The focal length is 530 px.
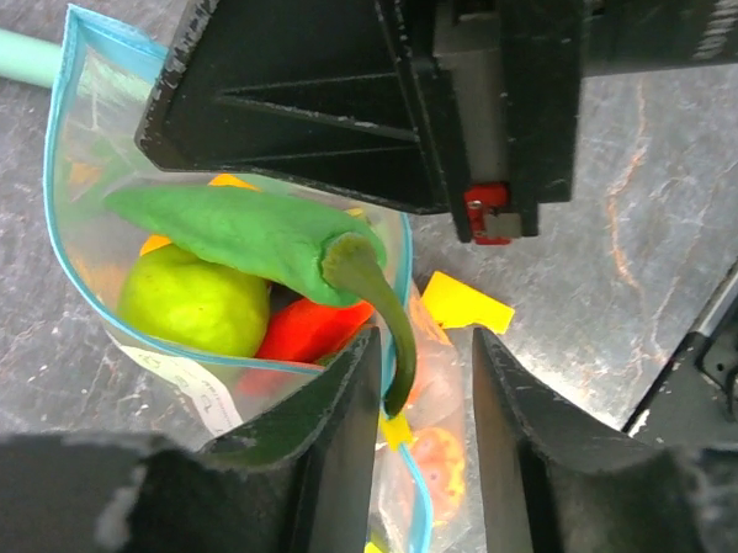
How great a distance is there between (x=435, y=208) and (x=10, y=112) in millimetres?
439

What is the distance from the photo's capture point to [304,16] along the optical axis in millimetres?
92

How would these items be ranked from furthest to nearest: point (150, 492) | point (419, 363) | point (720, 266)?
1. point (720, 266)
2. point (419, 363)
3. point (150, 492)

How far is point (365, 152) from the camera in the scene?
0.392 feet

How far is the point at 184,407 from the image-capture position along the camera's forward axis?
15.60 inches

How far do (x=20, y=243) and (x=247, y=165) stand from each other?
36.1 cm

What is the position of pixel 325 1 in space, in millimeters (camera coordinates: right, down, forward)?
(-7, -45, 88)

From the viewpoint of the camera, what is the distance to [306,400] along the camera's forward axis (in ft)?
0.309

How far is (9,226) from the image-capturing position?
41.9 centimetres

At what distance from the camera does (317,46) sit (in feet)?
0.318

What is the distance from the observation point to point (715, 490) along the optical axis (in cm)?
2.9

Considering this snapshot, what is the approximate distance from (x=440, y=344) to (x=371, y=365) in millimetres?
262

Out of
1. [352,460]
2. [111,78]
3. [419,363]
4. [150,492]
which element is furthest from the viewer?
[419,363]

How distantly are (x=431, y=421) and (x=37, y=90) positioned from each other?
0.388 metres

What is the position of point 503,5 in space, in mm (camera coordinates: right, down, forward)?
(15, -31, 59)

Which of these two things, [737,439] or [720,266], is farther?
[720,266]

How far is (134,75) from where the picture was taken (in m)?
0.126

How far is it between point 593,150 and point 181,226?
352mm

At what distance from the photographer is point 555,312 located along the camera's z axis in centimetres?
40.4

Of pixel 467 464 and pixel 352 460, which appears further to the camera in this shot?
pixel 467 464

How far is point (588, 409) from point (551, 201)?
35.2 cm

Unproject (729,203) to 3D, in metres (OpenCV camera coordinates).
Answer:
(0.306, -0.062, 0.417)

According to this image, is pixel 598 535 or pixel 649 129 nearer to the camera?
pixel 598 535
